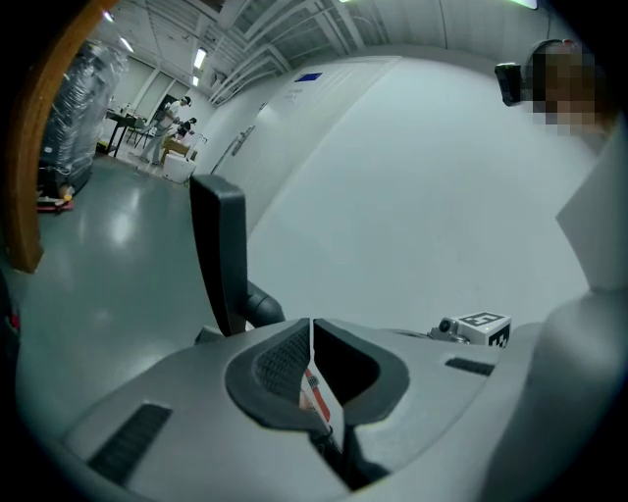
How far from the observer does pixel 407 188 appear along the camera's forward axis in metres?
0.460

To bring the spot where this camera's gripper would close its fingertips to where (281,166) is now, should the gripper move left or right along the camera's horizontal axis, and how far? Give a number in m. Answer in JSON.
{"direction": "left", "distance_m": 0.201}

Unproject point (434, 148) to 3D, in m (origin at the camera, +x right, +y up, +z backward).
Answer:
(0.472, 0.392, -0.415)

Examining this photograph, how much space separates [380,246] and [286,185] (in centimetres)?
57.9

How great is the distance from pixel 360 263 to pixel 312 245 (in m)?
0.214

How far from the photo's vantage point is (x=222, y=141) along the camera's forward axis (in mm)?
1810

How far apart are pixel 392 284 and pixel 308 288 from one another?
32.0 centimetres

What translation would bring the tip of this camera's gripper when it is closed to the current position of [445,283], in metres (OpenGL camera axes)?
(0.401, -0.055, -0.250)

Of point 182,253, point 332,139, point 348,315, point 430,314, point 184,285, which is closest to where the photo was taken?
point 430,314

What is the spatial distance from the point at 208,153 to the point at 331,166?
295.9 cm

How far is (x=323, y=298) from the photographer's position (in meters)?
0.557

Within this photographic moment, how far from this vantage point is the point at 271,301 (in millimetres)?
159

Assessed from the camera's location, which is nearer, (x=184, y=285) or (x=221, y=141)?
(x=184, y=285)

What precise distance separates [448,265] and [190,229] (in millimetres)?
1955

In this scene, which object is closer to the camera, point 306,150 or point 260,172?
point 306,150

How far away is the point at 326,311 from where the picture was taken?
1.777 ft

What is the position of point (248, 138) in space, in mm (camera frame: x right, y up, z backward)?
(-598, 1023, -1125)

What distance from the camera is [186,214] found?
146.9cm

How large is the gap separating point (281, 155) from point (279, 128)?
0.317 metres

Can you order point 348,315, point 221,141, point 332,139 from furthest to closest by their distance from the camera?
point 221,141, point 332,139, point 348,315

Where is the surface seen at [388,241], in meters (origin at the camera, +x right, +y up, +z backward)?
(0.255, 0.024, -0.473)

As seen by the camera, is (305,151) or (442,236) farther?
(305,151)

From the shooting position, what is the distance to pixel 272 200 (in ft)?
2.622

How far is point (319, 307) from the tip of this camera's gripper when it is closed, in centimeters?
48.3

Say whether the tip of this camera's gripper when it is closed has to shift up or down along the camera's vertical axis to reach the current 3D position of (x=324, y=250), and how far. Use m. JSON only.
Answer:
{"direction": "up", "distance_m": 0.046}

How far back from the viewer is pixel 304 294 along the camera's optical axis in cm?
60.1

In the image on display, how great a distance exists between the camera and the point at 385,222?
0.487m
